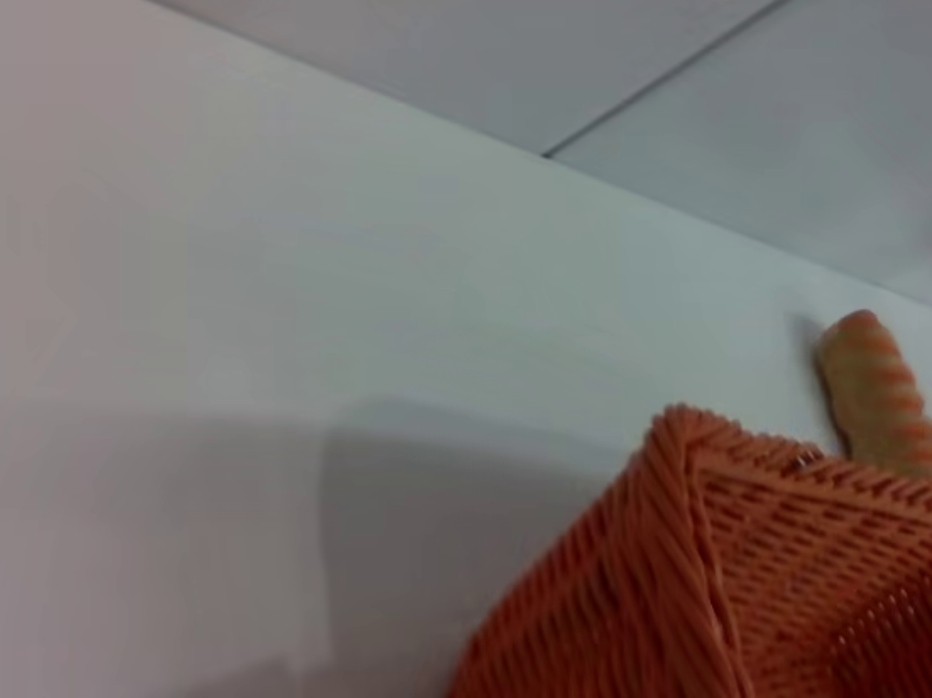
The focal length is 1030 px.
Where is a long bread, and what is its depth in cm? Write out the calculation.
Location: (883, 396)
Opposite edges: (837, 429), (920, 394)
Size in the image = √((920 - 837)² + (429 - 394)²) = 90 px
Actual size ≈ 4.8 cm
Depth = focal length × actual size / size in the image = 1030 × 4.8 / 90 = 54.9 cm
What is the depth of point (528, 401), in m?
0.361
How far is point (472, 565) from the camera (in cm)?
30.2
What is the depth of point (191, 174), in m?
0.288
